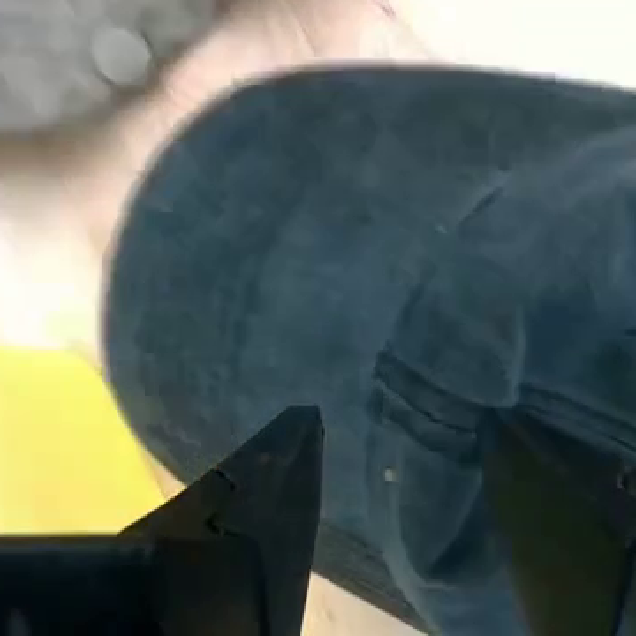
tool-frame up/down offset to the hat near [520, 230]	up 0.032 m
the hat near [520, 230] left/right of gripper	right
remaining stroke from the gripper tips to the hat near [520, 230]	0.019 m
